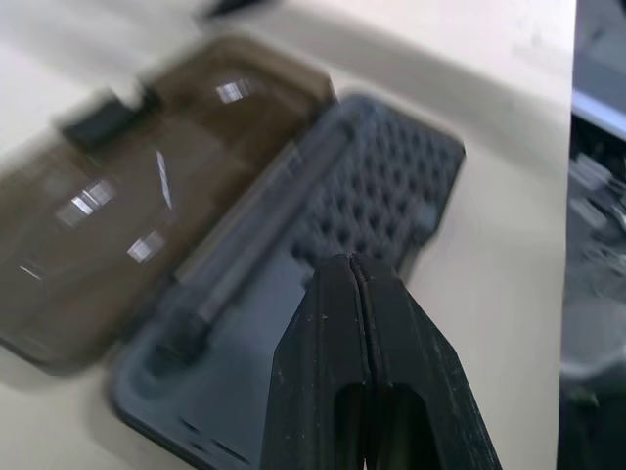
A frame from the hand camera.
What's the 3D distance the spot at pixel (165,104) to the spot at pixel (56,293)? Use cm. approx. 11 cm
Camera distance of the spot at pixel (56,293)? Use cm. approx. 14 cm
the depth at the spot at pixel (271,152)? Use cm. approx. 20 cm
